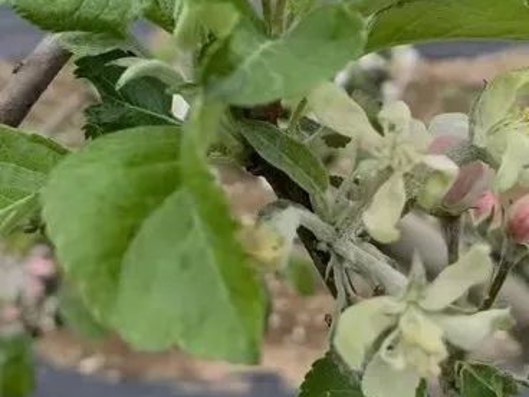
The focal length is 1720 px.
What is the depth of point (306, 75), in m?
0.278
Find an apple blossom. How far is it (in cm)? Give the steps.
Position in the image: (414, 334)
Edge pixels: (361, 384), (490, 262)
Span in pixels = √((490 − 361)² + (384 − 262)²) = 178 px
True span ≈ 3.2 cm
Distance = focal length × true span ÷ span in pixels = 1720 × 3.2 ÷ 178 = 30.9 cm
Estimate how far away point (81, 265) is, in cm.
26.8
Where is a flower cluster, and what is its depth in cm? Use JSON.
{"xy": [460, 160], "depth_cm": 34.1}
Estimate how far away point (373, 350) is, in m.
0.314
